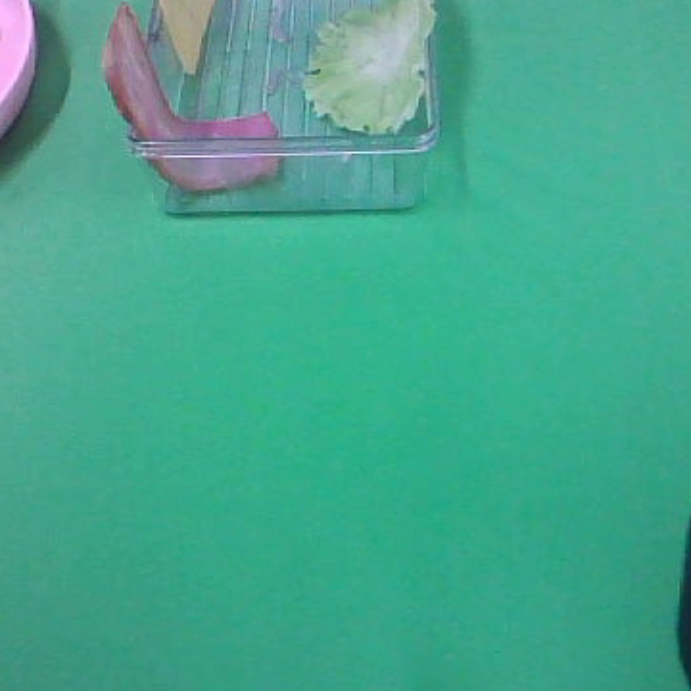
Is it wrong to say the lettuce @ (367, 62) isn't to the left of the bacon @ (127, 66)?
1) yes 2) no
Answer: 2) no
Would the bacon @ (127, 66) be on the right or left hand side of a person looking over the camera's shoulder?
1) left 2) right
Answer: 1) left
